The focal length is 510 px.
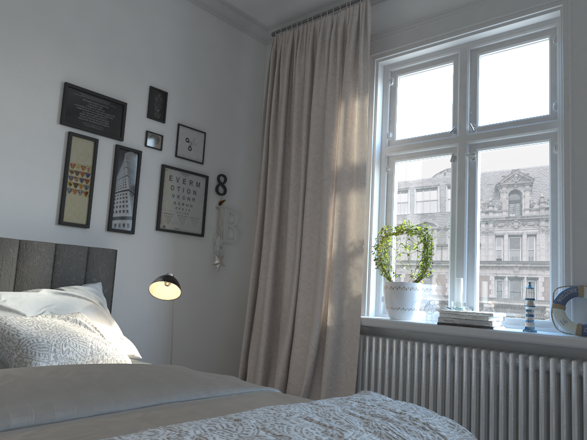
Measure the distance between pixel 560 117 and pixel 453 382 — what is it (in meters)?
1.41

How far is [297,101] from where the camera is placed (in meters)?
3.32

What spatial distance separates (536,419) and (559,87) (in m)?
1.61

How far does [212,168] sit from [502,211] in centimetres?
186

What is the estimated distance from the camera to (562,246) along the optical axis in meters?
2.39

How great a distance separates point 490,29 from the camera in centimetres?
276

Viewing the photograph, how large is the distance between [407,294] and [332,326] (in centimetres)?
46

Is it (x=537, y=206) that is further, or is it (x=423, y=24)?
(x=423, y=24)

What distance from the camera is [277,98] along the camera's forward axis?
137 inches

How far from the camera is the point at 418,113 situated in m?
3.13

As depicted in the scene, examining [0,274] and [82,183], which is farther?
[82,183]

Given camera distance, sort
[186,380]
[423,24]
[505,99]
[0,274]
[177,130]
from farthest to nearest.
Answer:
1. [177,130]
2. [423,24]
3. [505,99]
4. [0,274]
5. [186,380]

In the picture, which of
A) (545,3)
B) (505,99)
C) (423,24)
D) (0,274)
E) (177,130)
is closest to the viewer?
(0,274)

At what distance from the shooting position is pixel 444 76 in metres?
3.04

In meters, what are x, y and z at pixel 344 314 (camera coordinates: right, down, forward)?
(0.29, 0.48, 2.89)

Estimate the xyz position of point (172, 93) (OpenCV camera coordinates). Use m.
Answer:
(-0.77, -0.87, 3.25)

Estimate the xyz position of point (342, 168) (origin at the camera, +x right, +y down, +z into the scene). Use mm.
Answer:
(287, -359, 2981)

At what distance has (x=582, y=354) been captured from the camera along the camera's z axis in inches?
89.9

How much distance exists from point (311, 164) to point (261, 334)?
1094 mm

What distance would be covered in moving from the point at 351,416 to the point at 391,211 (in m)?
2.09

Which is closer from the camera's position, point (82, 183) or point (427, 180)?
point (82, 183)

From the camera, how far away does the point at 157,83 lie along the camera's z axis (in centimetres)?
316

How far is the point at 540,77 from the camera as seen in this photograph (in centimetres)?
268
